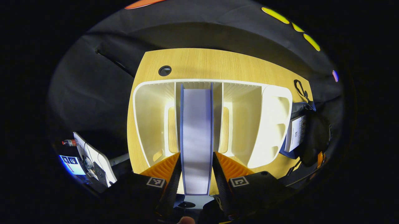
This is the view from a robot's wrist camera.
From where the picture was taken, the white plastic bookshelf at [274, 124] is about 17.8 centimeters away.
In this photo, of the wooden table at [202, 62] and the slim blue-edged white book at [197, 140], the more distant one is the wooden table.
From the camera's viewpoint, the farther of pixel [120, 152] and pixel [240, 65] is pixel [120, 152].
